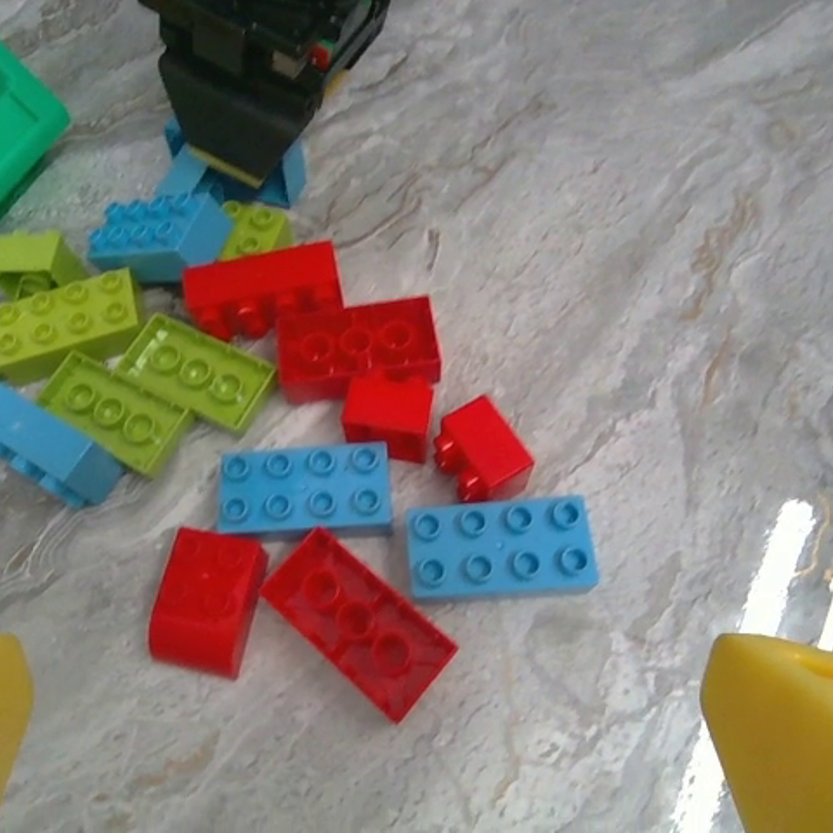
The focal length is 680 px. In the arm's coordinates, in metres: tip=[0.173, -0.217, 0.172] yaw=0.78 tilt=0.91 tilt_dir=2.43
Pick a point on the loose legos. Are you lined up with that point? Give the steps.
Loose legos: at (394, 415)
Spot straight below the gripper: (414, 723)
Gap right in the image ≈ -0.003 m
Gap up in the image ≈ 0.101 m
Image right, in the arm's axes = (cos(yaw), sin(yaw)) = (cos(0.78), sin(0.78)) = (0.711, 0.703)
Image up, in the arm's axes = (-sin(yaw), cos(yaw)) = (-0.703, 0.711)
Move = gap right * image right + gap up * image up = -0.003 * (0.711, 0.703) + 0.101 * (-0.703, 0.711) = (-0.073, 0.070) m
New position = tip + move = (0.173, -0.217) + (-0.073, 0.070) = (0.100, -0.147) m
Length of the move = sqrt((-0.073)^2 + 0.070^2) = 0.101 m
Lined up (within 0.02 m)? 0.101 >= 0.02, so no
